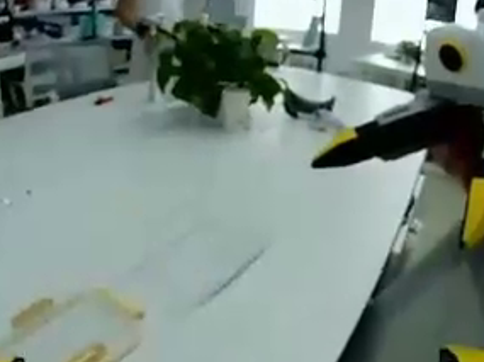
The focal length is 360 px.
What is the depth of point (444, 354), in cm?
9.8
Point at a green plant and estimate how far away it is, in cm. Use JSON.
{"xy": [208, 58], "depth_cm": 87.4}
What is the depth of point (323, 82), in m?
1.751
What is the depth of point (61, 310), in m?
0.378
